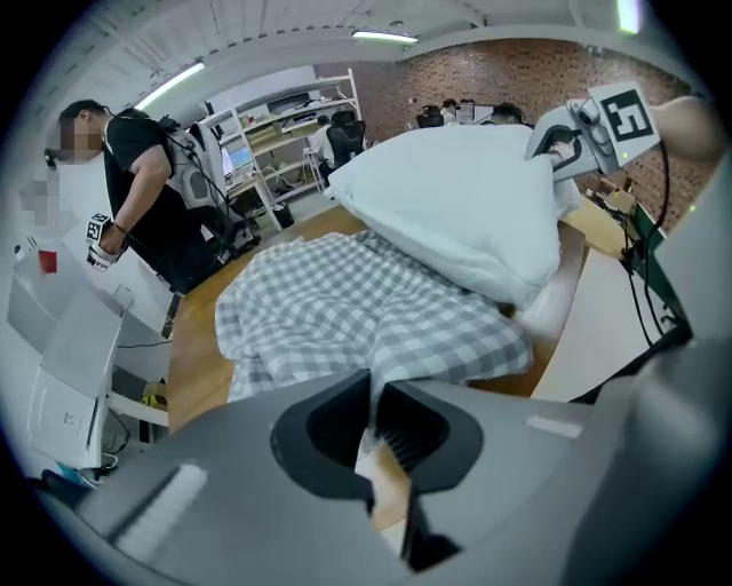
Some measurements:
closest to cam between the point at (256, 147) and the point at (240, 174)?
(1) the point at (256, 147)
(2) the point at (240, 174)
2
How far back from the lens is the point at (236, 177)?
(1) 1.42 m
(2) 0.66 m
1
Between the point at (260, 212) and the point at (213, 211), which is nearer the lens?
(1) the point at (260, 212)
(2) the point at (213, 211)
2
